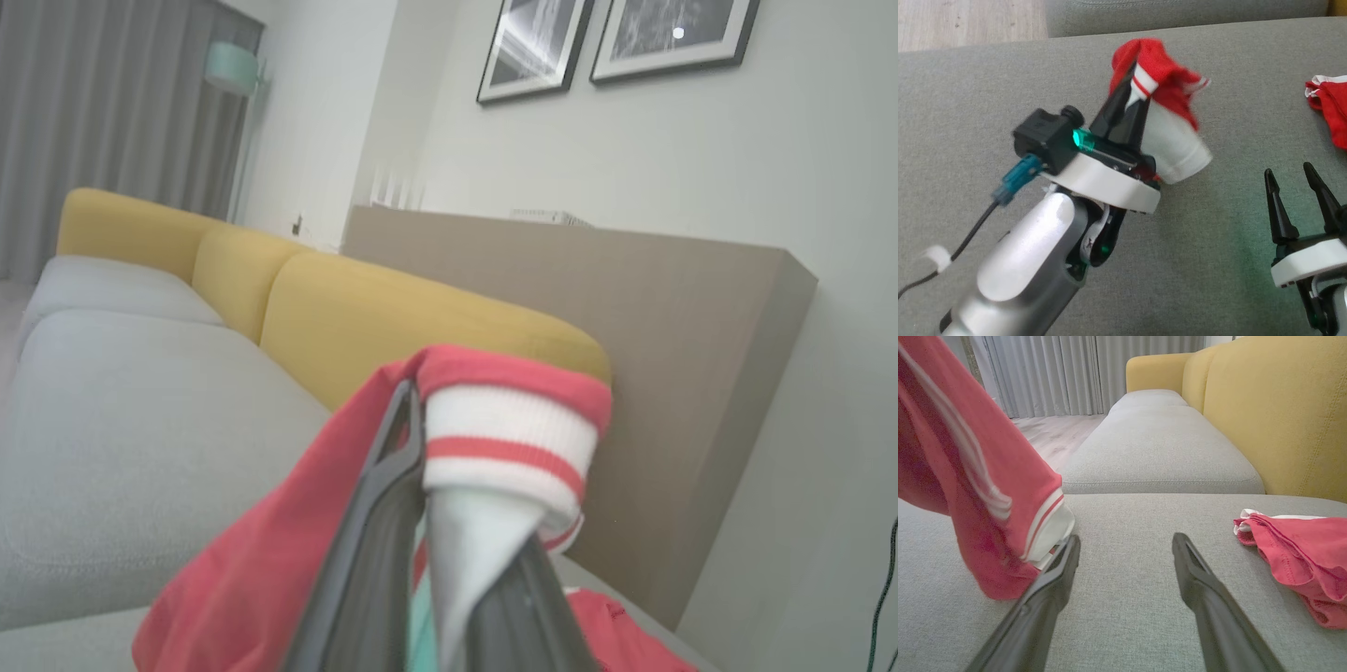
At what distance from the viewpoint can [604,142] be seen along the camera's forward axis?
4.468ft

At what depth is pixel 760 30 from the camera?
1085mm

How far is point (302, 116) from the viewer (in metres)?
2.43

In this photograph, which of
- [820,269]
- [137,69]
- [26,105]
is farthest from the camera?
[137,69]

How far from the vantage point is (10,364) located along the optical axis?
152.6 centimetres

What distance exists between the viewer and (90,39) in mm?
2667

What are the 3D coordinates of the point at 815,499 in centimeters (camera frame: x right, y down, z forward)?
(70.7, 31.9, 86.7)

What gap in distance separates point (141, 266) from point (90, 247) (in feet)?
1.17

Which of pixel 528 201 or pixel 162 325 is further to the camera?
pixel 528 201

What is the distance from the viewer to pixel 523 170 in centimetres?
158.4

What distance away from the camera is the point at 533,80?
61.67 inches

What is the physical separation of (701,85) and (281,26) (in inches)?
113.01

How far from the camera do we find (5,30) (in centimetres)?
240.1

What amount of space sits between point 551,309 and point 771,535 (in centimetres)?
64.9

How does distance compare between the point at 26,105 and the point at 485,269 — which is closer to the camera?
the point at 485,269

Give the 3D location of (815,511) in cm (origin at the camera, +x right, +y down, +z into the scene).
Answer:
(70.6, 33.7, 86.3)

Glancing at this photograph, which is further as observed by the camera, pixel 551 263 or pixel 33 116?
pixel 33 116

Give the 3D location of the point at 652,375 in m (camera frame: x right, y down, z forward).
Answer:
(0.386, 0.078, 0.876)

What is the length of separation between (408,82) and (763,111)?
135.2 centimetres

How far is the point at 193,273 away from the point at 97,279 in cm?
86.9

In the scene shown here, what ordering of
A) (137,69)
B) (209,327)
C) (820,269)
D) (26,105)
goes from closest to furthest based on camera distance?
(820,269) < (209,327) < (26,105) < (137,69)

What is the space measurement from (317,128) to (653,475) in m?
2.19

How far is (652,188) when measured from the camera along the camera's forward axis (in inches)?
48.40
